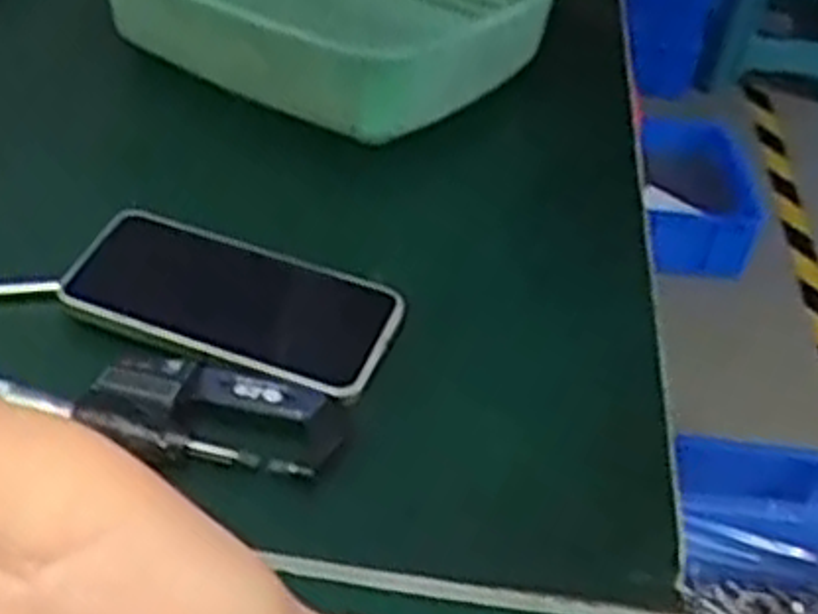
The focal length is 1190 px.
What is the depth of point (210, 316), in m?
0.565
